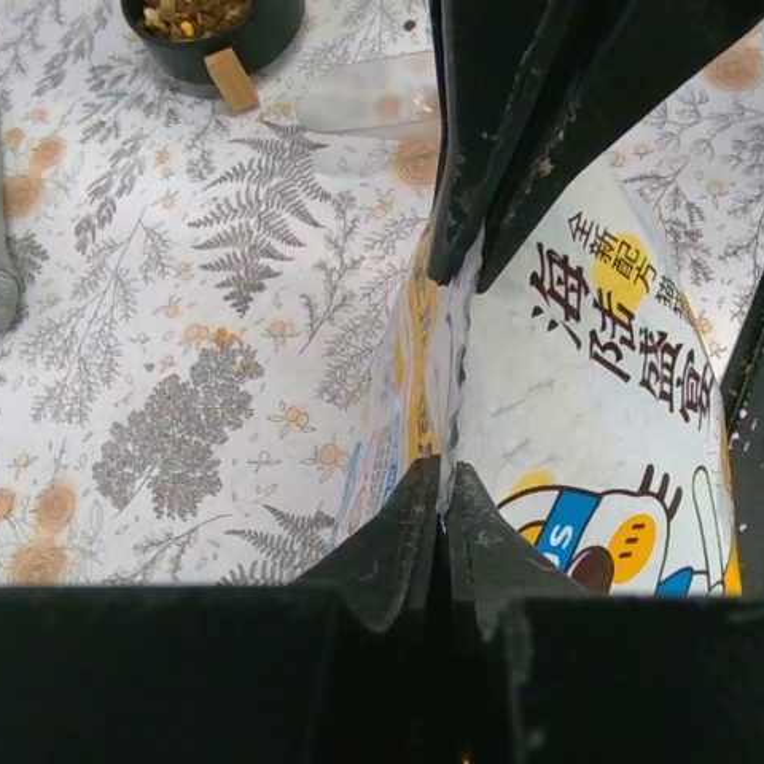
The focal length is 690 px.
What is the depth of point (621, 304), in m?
0.196
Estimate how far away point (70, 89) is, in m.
0.545
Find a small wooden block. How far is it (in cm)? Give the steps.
Location: (231, 78)
Edges: (215, 52), (248, 108)
Span in the image = sqrt((248 - 215)^2 + (108 - 52)^2) = 65 px
Physical span: about 4.3 cm
Depth = focal length * physical span / span in the image = 690 * 4.3 / 65 = 45.6 cm
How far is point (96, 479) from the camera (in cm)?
43.6
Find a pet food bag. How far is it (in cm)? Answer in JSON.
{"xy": [586, 398], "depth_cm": 18.3}
